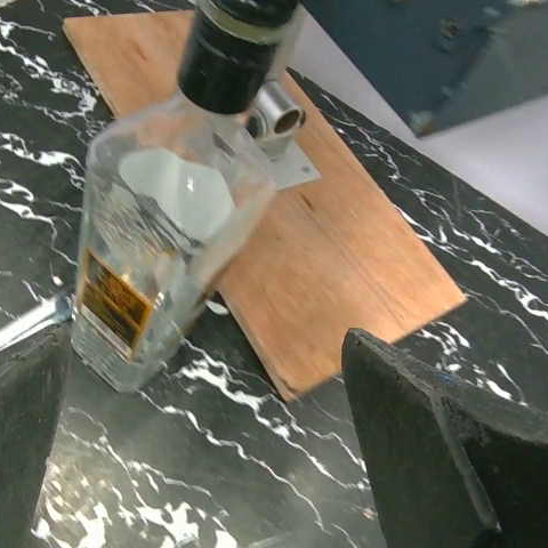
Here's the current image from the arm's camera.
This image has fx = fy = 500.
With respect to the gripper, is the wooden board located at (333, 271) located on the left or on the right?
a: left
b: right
b
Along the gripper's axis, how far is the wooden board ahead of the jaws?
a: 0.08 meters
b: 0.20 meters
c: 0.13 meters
b
